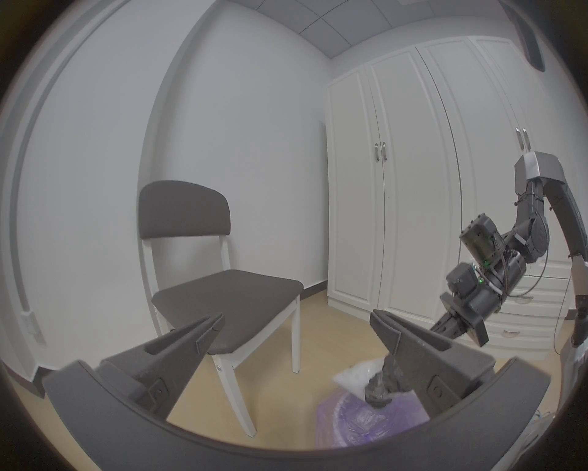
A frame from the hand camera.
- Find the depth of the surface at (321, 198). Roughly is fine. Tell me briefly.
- 53 in from the camera.
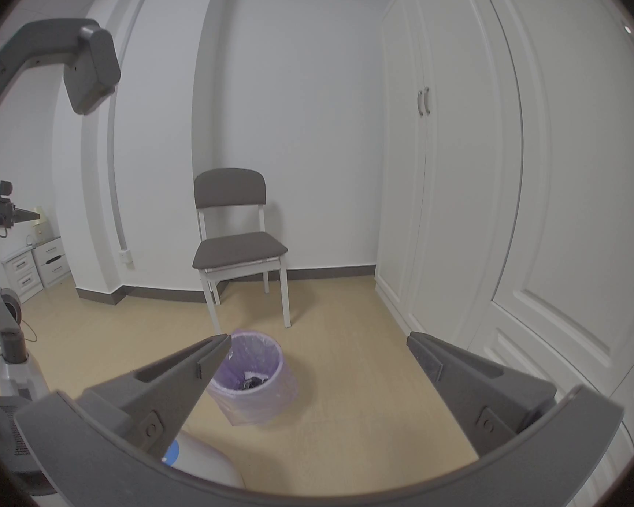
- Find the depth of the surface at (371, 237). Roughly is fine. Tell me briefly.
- 53 in from the camera.
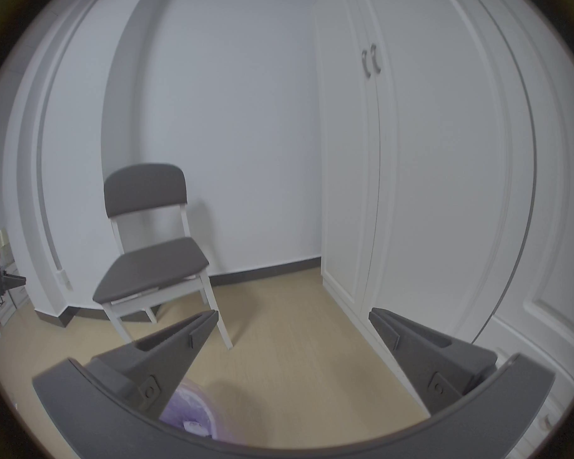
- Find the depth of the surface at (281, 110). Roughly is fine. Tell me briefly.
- 33 in from the camera.
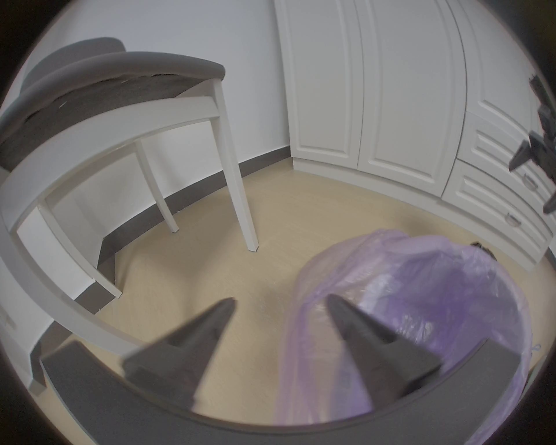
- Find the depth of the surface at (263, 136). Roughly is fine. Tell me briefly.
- 35 in from the camera.
